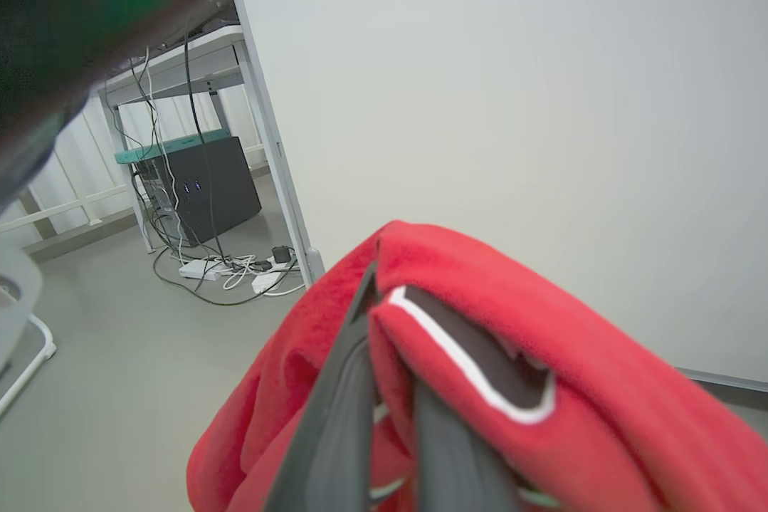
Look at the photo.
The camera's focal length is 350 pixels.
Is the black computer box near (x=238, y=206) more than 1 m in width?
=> no
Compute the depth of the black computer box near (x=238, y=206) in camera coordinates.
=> about 208.7 cm
